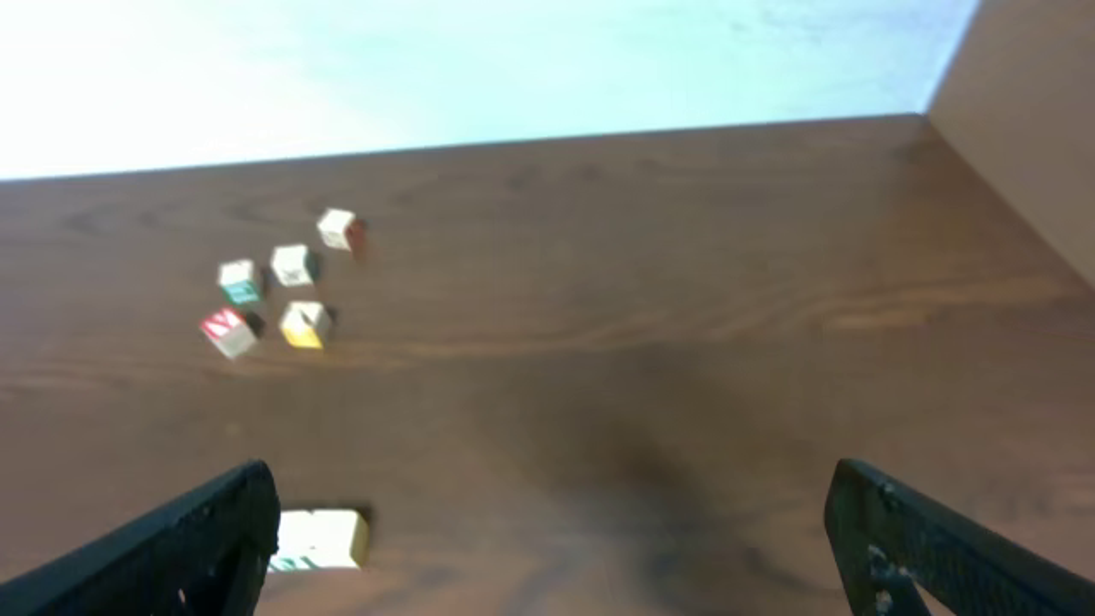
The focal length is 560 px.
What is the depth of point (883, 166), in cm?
66.7
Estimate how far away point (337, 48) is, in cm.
60.8
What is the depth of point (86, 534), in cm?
41.2
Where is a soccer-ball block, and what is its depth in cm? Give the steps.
Location: (295, 259)
Opposite edges: (271, 266), (315, 266)
Size in pixels = 315 - 271 = 44 px
Actual size: about 4.2 cm
Depth = focal length * actual size / size in pixels = 560 * 4.2 / 44 = 53.5 cm
